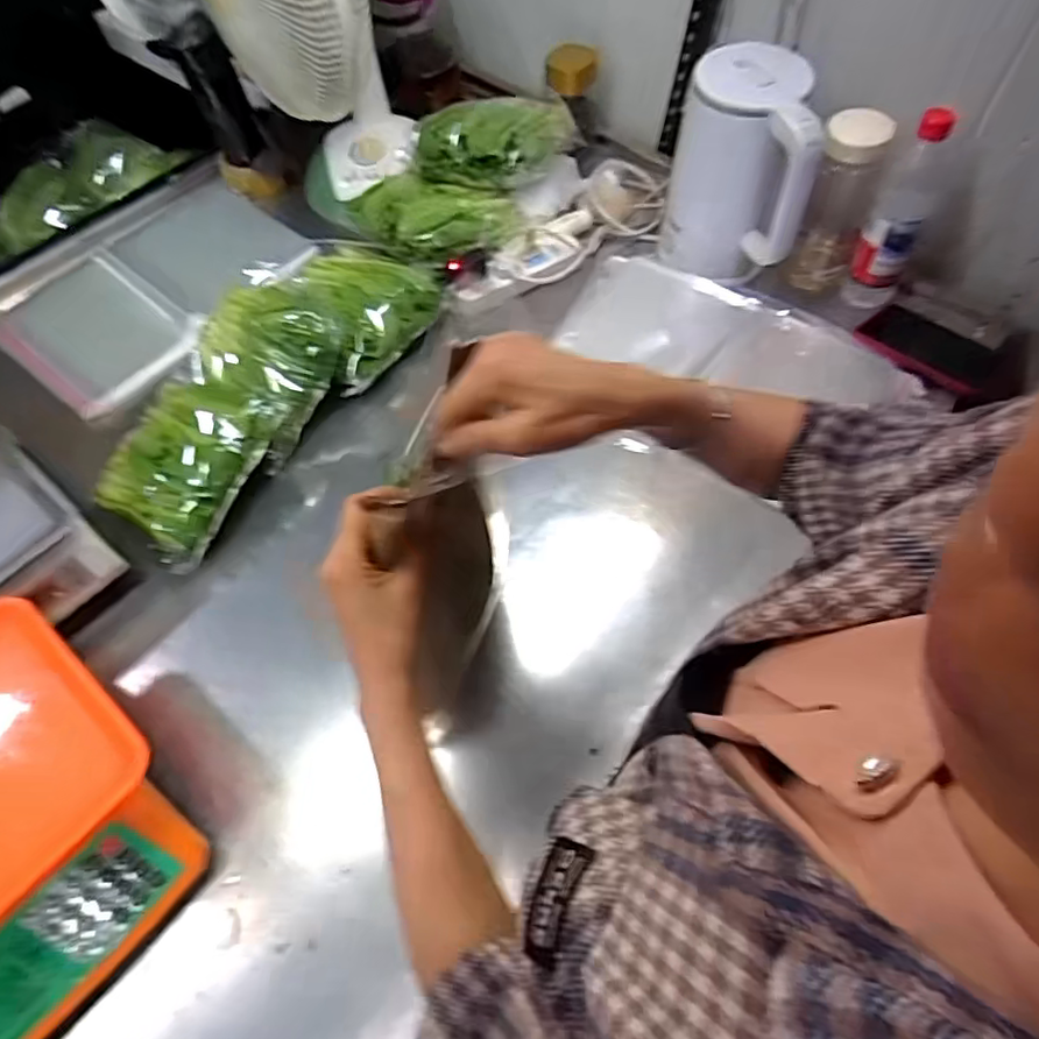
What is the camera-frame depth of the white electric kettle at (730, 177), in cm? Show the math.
Edge pixels: (771, 44), (720, 281)
Physical span across the view ≈ 29.2 cm
Span in the image = √((771 - 720)² + (281 - 44)²) = 242 px
Focal length ≈ 690 px
Depth = focal length · physical span / span in the image = 690 · 29.2 / 242 = 83.3 cm
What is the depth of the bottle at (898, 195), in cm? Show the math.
Edge pixels: (951, 108), (853, 307)
Physical span across the view ≈ 25.2 cm
Span in the image = √((951 - 853)² + (307 - 108)²) = 222 px
Depth = focal length · physical span / span in the image = 690 · 25.2 / 222 = 78.3 cm
